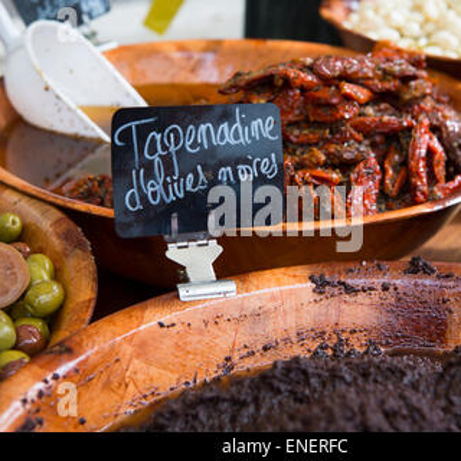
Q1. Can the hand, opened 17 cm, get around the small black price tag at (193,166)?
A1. yes

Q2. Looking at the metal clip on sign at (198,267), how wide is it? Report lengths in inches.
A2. ~1.3 in

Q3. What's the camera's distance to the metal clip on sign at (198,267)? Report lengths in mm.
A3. ~554 mm

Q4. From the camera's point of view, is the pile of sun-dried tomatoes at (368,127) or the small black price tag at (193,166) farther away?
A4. the pile of sun-dried tomatoes

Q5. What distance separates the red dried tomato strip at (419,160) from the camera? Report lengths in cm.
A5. ~67.3 cm

